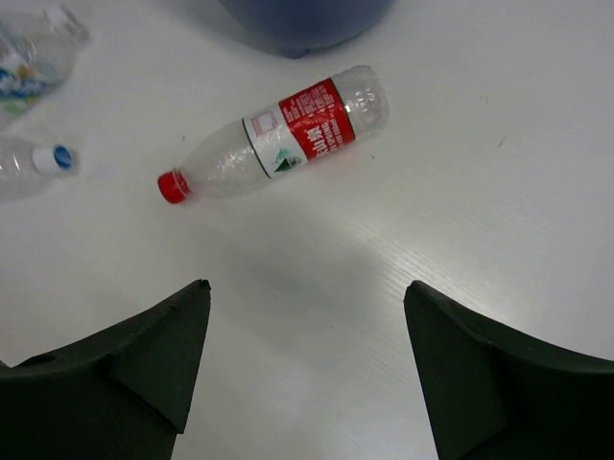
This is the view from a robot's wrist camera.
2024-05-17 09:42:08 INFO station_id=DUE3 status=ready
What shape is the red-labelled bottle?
A cylinder tapering at one end
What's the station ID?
The station ID is DUE3.
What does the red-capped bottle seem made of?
It seems to be made of thin, transparent plastic.
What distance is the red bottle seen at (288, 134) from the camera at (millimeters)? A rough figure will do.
333
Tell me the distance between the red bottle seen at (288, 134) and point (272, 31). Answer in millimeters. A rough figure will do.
93
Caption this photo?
A black gripper hovers over a pale surface with a few clear bottles lying on it.
